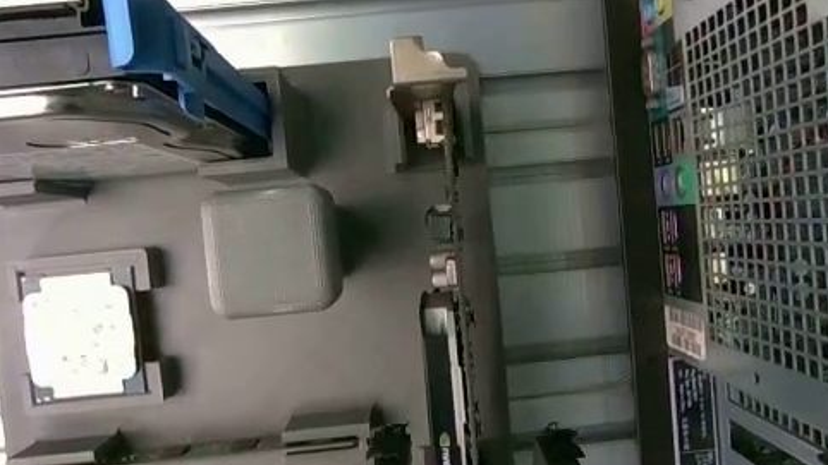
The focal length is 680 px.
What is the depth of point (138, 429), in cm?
29.0
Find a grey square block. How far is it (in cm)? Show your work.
Pixel: (272, 237)
Opposite edges: (207, 258), (337, 244)
Span in the image = sqrt((337 - 207)^2 + (258 - 244)^2) = 131 px
Actual span ≈ 2.9 cm
Depth = focal length * actual span / span in the image = 680 * 2.9 / 131 = 15.1 cm
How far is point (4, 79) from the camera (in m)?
0.136
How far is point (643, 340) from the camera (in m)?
0.285
